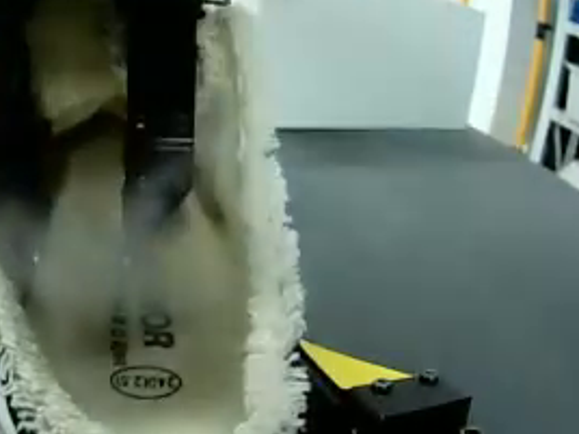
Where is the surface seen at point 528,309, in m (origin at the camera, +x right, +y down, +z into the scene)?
(0.124, 0.046, 0.206)

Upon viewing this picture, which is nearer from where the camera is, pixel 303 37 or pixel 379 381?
pixel 379 381

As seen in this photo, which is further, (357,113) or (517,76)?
(517,76)

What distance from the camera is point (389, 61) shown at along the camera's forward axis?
41.1cm

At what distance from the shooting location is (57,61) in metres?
0.12

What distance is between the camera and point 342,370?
0.10 metres

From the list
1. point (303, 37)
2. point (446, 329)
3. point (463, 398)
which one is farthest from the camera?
point (303, 37)

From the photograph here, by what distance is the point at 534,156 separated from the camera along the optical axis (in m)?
2.14

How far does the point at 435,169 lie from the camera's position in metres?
0.36

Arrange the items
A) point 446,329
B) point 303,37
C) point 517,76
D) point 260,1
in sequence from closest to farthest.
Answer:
point 446,329
point 260,1
point 303,37
point 517,76

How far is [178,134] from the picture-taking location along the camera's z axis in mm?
126

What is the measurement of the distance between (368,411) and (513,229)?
0.25m

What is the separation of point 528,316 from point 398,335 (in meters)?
0.08

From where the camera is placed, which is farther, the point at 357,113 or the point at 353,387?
the point at 357,113

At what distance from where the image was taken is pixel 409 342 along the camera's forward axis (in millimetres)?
173

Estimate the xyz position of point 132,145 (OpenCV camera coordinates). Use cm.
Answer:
(-4.4, -2.1, 12.5)

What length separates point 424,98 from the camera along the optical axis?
0.46 m

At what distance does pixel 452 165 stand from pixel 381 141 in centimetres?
6.9

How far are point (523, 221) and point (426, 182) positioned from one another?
0.08 metres

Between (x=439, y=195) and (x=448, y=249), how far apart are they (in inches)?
3.05

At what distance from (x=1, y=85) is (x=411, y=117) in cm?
41.2

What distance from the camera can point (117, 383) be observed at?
100mm

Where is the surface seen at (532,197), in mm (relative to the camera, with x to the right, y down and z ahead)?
(212, -13, 353)
